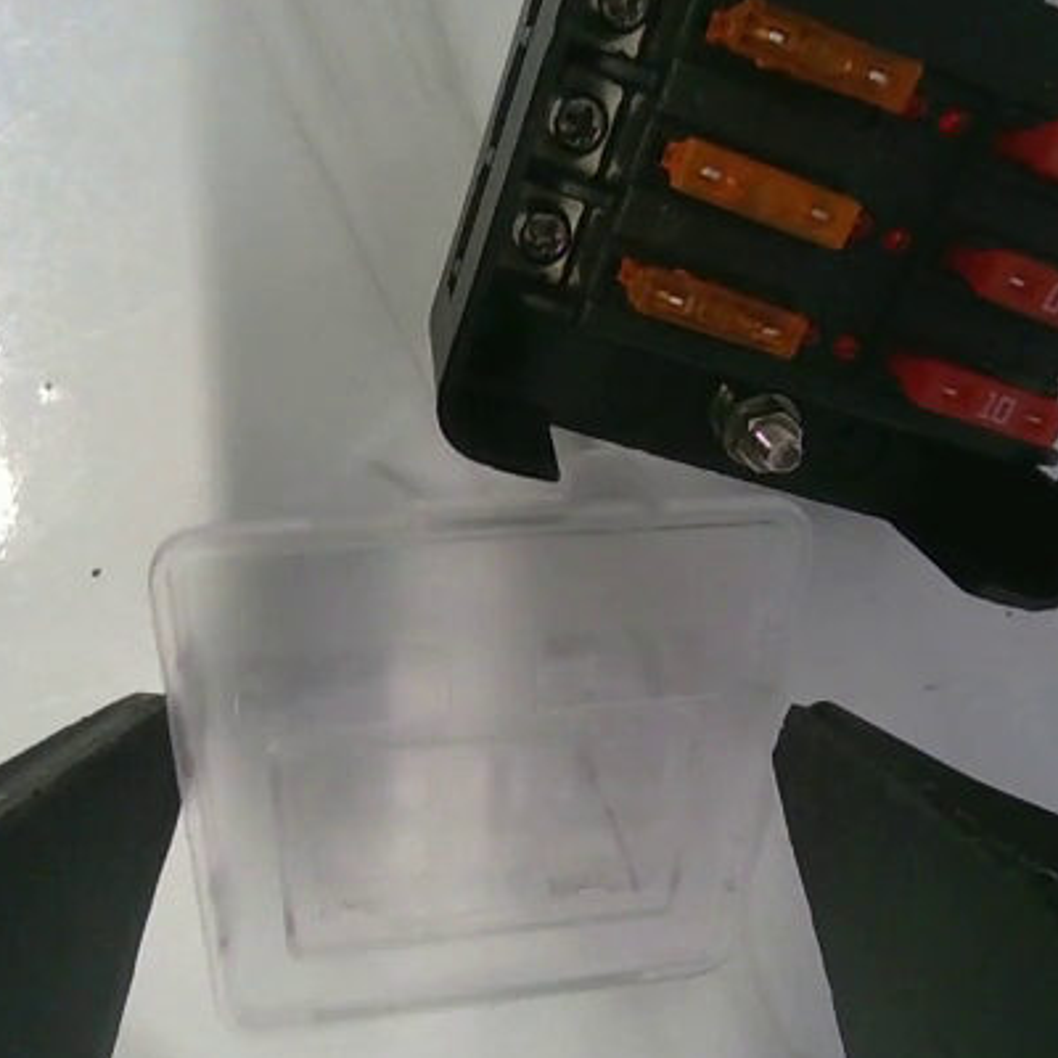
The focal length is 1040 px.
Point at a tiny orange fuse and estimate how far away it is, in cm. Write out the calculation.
Position in the image: (681, 297)
Endpoints: (619, 280), (803, 337)
Span in the image = sqrt((803 - 619)**2 + (337 - 280)**2) = 193 px
Physical span ~ 2.0 cm
Distance = focal length * physical span / span in the image = 1040 * 2.0 / 193 = 10.8 cm
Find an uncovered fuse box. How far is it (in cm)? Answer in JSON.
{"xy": [913, 242], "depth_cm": 10.8}
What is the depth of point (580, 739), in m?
0.174
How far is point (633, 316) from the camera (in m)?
0.109
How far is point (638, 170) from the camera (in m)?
0.103
